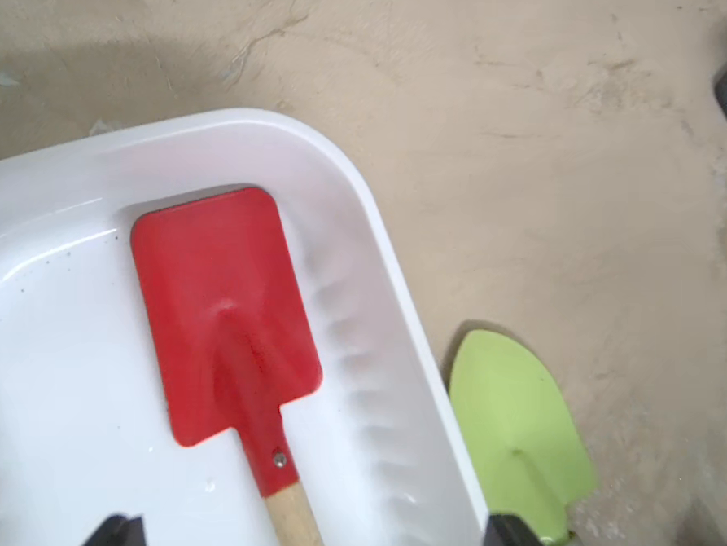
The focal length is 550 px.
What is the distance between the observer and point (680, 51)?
1.382 feet

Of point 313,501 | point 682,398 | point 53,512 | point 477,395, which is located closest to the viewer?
point 53,512

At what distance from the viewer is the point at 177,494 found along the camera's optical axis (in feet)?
0.714

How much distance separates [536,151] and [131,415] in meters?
0.265

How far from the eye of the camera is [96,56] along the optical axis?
233 millimetres

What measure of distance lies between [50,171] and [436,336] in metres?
0.191

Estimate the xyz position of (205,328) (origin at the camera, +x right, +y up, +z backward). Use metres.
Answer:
(-0.066, -0.021, -0.222)

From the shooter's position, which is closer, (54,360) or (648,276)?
(54,360)

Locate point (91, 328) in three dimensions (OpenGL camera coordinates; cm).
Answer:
(-11.0, -2.0, -21.3)

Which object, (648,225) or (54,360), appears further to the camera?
(648,225)

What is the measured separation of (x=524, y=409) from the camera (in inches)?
11.79

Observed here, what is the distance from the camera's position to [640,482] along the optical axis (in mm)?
332

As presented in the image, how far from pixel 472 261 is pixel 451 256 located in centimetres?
1.4

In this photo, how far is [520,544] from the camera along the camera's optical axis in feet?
0.297

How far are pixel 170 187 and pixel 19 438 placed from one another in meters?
0.105

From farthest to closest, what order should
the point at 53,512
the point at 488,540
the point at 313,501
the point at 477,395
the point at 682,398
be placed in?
the point at 682,398, the point at 477,395, the point at 313,501, the point at 53,512, the point at 488,540

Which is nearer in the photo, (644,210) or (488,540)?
(488,540)

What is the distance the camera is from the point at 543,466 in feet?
0.982

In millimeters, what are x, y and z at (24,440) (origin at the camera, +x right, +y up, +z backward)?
(-127, -58, -197)

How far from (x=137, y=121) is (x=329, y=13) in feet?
0.401

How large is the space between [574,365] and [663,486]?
0.085 meters

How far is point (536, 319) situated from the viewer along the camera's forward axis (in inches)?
12.55

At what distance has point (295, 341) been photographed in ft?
0.789
